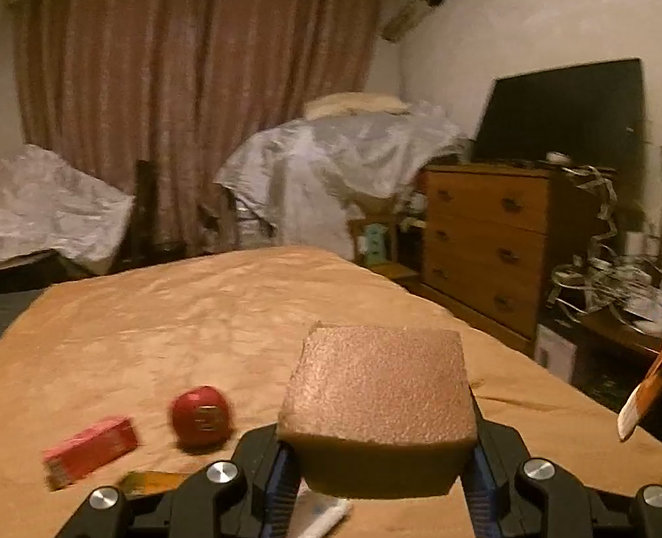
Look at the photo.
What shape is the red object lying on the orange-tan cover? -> It is round, like a ball.
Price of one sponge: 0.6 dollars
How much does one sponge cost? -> One sponge costs 0.6 dollars.
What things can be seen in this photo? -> There is a sponge-like block held in a black gripper, a round red object, a small pinkish-red box, a bed, curtains, a wooden chest of drawers, a black screen and some white cables.
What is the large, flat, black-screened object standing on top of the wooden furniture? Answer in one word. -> Television
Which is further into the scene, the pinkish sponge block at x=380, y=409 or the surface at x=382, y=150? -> the surface at x=382, y=150
